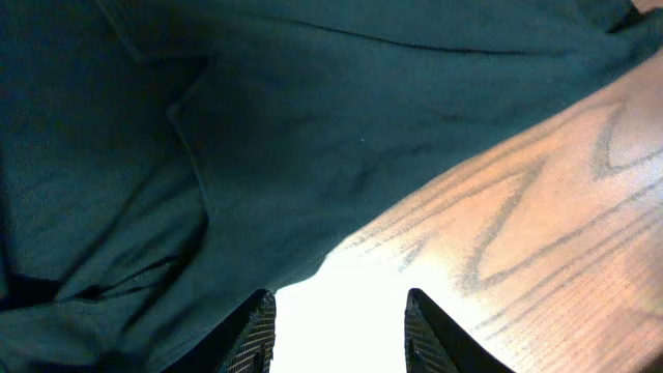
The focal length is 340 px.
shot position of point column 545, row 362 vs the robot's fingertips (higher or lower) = lower
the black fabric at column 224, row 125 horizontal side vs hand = left
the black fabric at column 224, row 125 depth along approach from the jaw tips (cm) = 13
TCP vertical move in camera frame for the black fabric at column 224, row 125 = up
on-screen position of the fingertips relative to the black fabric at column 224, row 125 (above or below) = below
